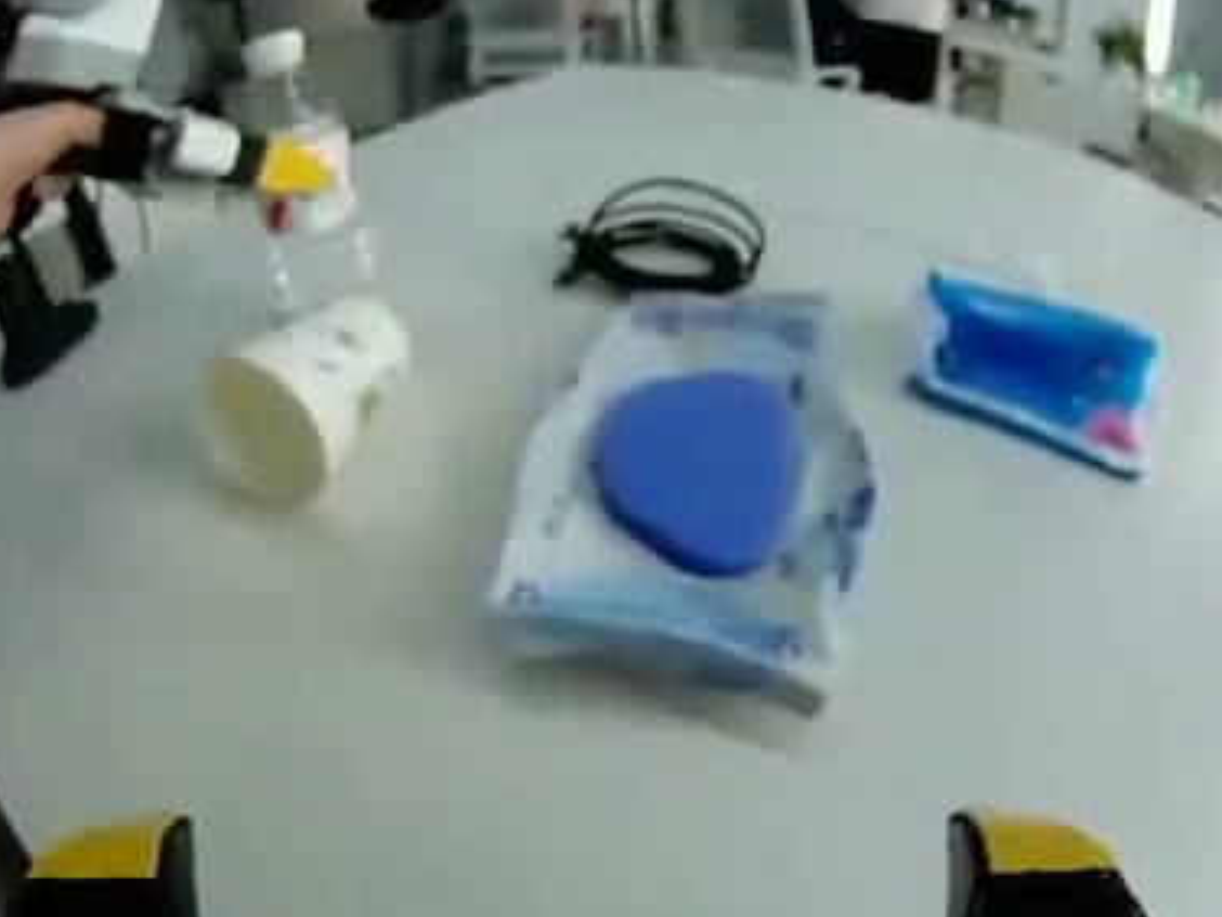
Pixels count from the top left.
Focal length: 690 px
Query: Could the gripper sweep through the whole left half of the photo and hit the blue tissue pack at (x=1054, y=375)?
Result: no
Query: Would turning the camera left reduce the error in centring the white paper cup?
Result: yes
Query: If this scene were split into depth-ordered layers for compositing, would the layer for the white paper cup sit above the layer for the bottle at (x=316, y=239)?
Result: yes
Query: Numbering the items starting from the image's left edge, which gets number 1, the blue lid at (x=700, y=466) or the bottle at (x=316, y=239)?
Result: the bottle
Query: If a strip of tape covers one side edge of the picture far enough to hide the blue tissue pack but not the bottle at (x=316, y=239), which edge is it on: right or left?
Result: right
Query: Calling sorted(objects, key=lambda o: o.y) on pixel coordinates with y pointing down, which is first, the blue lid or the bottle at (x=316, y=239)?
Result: the bottle
